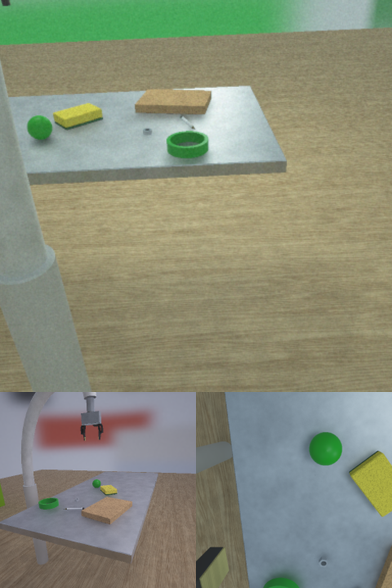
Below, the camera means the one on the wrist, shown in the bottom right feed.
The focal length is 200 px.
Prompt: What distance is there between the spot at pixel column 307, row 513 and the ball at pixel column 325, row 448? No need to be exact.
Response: 15 centimeters.

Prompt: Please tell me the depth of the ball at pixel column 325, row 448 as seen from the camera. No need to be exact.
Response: 32 centimeters.

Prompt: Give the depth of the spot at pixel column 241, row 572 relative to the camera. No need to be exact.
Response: 131 centimeters.

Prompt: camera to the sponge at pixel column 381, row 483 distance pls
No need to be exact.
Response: 35 centimeters.

